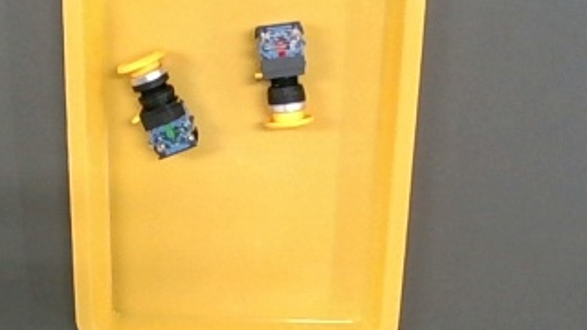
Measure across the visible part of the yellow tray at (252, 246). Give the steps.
True size ≈ 26.5 cm
Edges: (68, 149), (410, 159)
Apparent size = √((410 − 68)² + (159 − 149)²) = 342 px
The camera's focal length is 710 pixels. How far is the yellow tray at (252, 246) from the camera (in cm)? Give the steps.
Distance from the camera = focal length × true size ÷ apparent size = 710 × 26.5 ÷ 342 = 55.0 cm
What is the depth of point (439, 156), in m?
0.575
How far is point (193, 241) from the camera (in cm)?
59.5
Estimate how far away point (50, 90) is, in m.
0.567
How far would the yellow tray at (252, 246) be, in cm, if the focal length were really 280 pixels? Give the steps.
Distance from the camera = focal length × true size ÷ apparent size = 280 × 26.5 ÷ 342 = 21.7 cm
